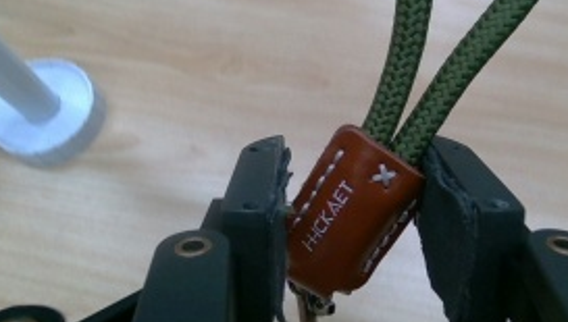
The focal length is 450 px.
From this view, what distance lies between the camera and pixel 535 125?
0.244 meters

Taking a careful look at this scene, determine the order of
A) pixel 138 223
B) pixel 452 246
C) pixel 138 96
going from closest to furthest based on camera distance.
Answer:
1. pixel 452 246
2. pixel 138 223
3. pixel 138 96

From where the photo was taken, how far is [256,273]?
2.98 inches

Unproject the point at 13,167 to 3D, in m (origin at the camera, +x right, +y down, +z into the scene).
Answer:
(-0.146, 0.003, 0.254)

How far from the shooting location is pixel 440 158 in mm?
88

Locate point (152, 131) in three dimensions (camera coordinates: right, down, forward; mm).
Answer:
(-72, -16, 256)

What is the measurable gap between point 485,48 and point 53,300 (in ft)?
0.740

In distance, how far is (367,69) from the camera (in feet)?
0.866

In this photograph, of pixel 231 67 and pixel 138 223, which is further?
pixel 231 67

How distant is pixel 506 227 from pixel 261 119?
19.4cm

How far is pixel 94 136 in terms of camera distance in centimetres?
25.6

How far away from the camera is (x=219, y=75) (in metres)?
0.268

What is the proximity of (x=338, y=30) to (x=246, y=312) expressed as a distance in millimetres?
229

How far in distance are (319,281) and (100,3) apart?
26.6cm

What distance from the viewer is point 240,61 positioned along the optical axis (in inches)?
10.66

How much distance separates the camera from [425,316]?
0.695ft

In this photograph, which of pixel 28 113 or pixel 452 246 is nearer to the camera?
pixel 452 246

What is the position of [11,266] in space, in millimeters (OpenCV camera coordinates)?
(-135, 53, 234)

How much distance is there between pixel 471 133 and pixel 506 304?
18.7cm

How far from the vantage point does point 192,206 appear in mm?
239

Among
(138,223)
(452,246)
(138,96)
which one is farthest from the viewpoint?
(138,96)

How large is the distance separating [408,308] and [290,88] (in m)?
0.135
